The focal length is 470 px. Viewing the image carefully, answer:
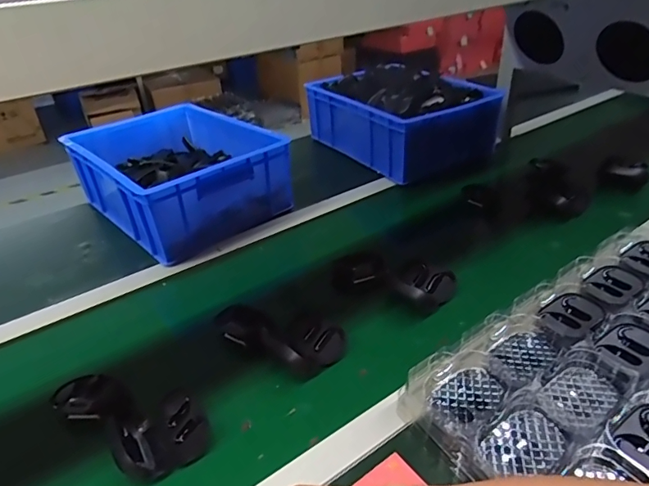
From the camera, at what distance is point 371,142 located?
40.76 inches

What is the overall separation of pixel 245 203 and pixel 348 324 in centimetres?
30.7

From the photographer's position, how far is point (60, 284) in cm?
77.1

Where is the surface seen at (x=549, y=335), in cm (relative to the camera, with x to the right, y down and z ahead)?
(27.0, 11.2, 56.4)

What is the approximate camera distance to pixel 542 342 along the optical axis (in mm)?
567

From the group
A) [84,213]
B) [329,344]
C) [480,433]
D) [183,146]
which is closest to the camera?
[480,433]

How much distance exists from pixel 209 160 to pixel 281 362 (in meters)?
0.575

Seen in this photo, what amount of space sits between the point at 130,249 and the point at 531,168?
861 millimetres

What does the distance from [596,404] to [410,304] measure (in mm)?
256

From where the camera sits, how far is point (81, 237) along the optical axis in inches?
34.98

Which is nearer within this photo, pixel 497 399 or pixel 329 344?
pixel 497 399

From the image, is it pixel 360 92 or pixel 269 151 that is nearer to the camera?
pixel 269 151

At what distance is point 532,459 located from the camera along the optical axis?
1.487 ft

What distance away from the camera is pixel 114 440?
47.2 centimetres

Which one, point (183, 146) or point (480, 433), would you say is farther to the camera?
point (183, 146)

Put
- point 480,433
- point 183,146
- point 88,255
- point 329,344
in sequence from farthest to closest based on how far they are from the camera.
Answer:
point 183,146 → point 88,255 → point 329,344 → point 480,433

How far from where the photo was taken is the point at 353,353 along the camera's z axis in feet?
2.346

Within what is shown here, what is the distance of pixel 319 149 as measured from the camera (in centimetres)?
124.8

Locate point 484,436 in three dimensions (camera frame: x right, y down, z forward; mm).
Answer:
(160, 193, 468)

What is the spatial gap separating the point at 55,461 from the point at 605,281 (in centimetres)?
73.0

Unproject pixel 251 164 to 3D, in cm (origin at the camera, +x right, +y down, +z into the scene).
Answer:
(-12.9, -13.8, 82.9)

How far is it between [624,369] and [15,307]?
0.834 metres

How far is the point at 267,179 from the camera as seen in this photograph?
0.869 m
